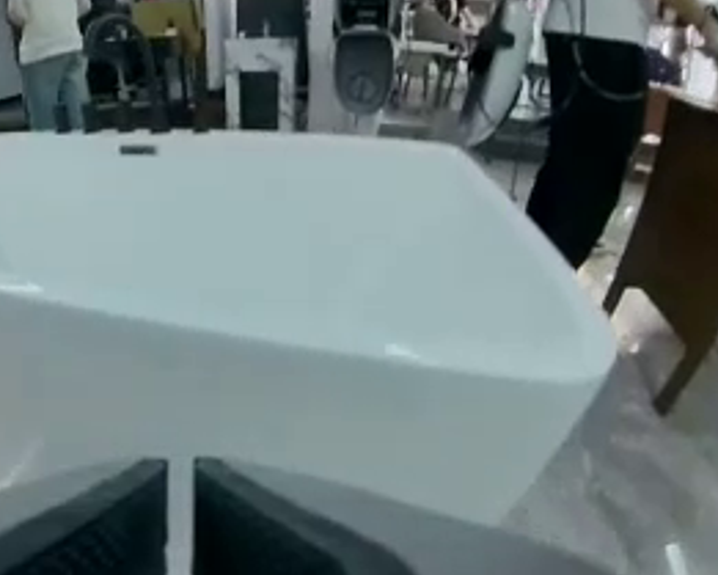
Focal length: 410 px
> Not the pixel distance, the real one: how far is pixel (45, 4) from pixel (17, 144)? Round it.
124 cm
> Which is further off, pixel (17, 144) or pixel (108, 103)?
pixel (108, 103)
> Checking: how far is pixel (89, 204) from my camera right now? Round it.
87 cm
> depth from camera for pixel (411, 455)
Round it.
40 cm
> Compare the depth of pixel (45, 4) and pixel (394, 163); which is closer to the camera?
pixel (394, 163)
